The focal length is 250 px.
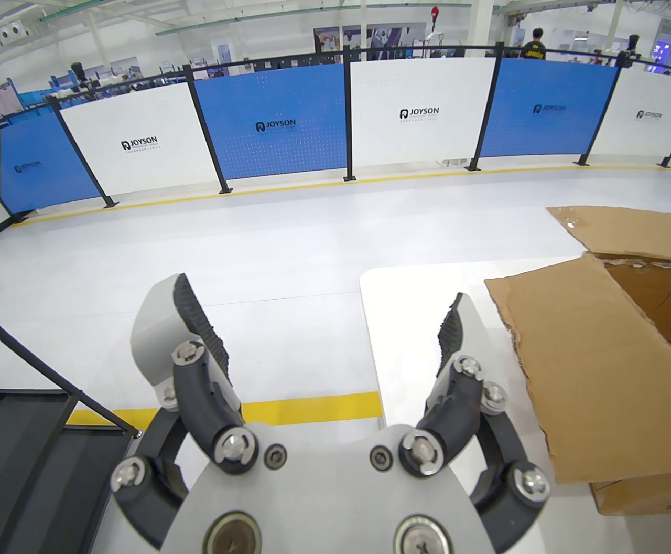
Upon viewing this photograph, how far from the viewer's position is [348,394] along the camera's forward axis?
1014mm

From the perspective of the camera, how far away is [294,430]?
92.6 cm

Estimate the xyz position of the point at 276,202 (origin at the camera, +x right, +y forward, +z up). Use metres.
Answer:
(-0.450, 2.383, 0.742)

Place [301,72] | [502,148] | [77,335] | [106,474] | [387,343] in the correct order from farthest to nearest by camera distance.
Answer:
[502,148]
[301,72]
[77,335]
[106,474]
[387,343]

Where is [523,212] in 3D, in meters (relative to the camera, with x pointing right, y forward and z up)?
(1.635, 1.979, 0.556)

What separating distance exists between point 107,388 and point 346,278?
1.299 metres

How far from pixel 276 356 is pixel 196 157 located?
2.326 metres

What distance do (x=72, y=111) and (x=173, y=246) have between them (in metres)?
1.806

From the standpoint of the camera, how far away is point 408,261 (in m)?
1.588

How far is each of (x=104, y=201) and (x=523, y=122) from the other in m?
4.574

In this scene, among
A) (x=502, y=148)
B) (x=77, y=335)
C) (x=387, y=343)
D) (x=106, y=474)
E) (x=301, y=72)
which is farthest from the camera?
(x=502, y=148)

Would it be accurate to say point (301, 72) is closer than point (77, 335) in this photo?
No

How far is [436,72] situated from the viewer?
84.60 inches

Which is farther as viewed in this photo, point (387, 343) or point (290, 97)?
point (290, 97)

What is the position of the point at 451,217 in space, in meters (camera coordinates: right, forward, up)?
(1.020, 1.980, 0.506)

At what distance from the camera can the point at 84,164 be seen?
2417 millimetres

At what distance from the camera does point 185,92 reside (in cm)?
214.1

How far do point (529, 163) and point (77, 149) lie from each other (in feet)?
15.857

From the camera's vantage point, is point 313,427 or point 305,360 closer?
point 313,427

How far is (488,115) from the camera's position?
237.1cm

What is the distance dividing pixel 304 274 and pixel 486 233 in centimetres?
135.4

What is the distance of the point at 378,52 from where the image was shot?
6.959 ft

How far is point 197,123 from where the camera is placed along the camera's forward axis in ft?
7.529
